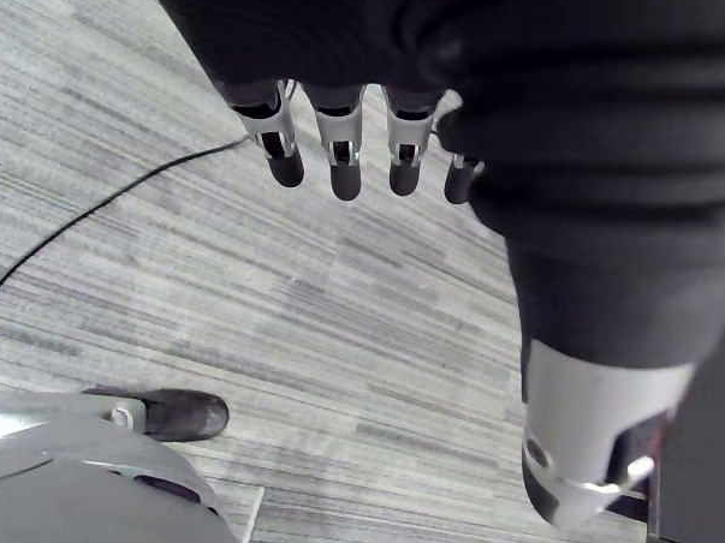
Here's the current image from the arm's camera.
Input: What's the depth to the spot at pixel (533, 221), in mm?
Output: 60 mm
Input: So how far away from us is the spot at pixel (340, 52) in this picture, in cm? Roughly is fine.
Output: 7 cm
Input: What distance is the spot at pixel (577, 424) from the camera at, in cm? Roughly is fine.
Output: 7 cm
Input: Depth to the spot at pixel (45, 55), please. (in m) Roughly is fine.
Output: 0.54 m
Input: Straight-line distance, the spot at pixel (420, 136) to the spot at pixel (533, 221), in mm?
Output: 99 mm
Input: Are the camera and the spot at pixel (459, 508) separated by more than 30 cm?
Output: yes
